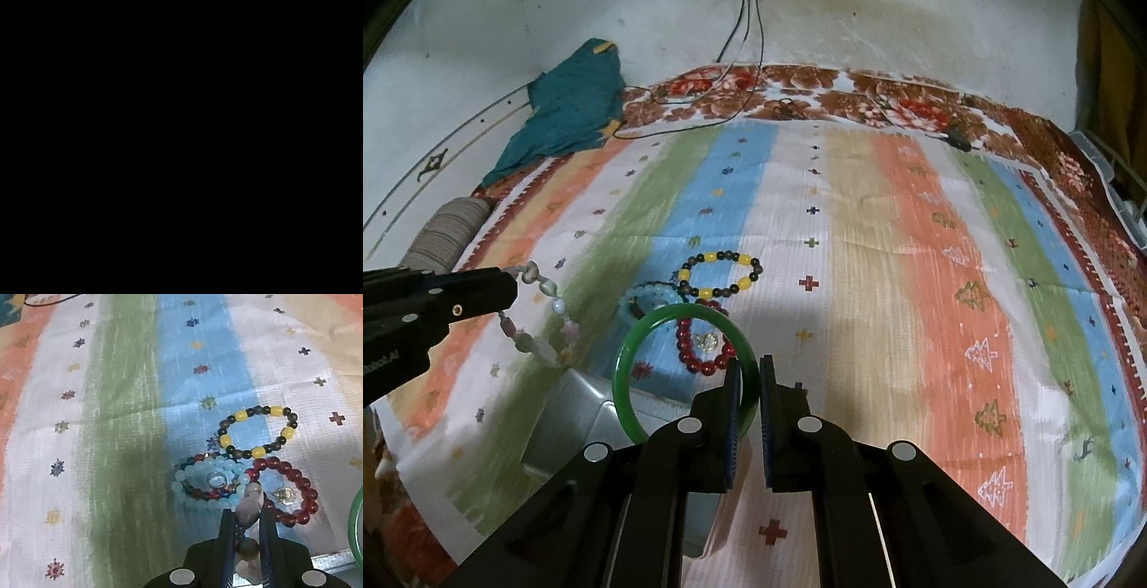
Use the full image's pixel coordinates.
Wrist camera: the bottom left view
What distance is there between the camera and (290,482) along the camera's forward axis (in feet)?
0.959

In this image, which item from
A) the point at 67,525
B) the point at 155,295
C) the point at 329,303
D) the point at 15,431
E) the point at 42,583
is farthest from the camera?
the point at 155,295

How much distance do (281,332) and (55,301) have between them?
0.483m

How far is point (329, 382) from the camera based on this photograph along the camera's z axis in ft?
1.162

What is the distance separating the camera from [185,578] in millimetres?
81

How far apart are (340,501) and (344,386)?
0.158 meters

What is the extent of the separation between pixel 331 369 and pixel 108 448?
0.298m

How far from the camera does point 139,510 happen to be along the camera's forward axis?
0.988ft

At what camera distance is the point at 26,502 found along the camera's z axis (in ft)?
1.062

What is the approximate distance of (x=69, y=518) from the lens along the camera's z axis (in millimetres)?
305

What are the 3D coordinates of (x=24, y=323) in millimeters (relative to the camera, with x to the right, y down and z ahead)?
(-342, -241, 561)

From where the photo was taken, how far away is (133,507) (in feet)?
0.996

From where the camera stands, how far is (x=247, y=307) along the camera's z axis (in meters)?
0.473

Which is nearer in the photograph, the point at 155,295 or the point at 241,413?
the point at 241,413

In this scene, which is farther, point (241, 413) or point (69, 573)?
point (241, 413)

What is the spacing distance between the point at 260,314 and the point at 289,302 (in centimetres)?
7.0

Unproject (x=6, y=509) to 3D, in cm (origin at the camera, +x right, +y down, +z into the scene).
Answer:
(-21.4, 7.8, 32.2)
